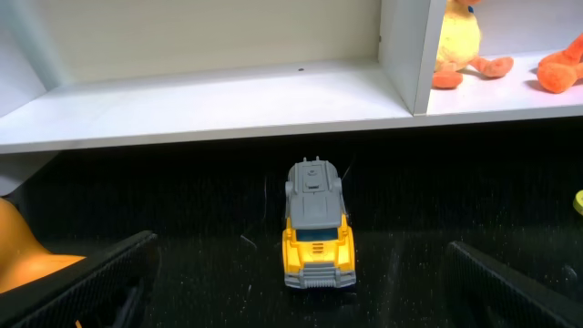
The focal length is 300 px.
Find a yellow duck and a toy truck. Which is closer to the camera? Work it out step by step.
Yellow duck: pixel (460, 37), depth ≈ 31.9 cm
Toy truck: pixel (319, 240), depth ≈ 22.6 cm
Comparison: 22.6 < 31.9
Answer: toy truck
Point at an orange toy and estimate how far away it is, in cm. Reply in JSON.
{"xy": [559, 73], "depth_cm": 28.0}
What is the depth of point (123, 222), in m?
0.343
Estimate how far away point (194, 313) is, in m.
0.242
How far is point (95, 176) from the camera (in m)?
0.431
